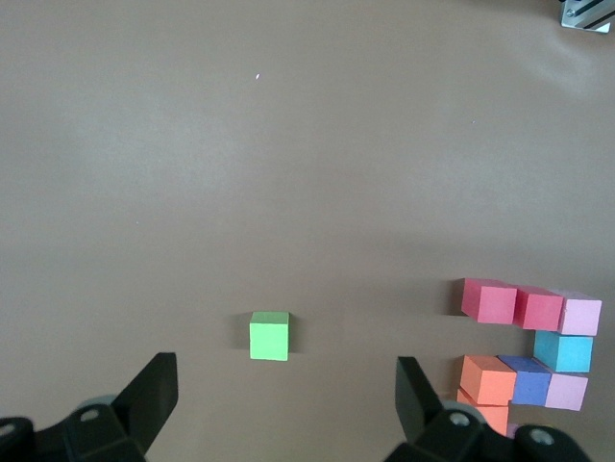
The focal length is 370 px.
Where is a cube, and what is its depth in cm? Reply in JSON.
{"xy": [267, 324], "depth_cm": 57.8}
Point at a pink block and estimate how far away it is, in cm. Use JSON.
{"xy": [539, 305], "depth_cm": 58.7}
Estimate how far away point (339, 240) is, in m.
0.628
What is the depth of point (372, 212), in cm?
62.5
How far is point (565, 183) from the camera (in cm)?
63.5
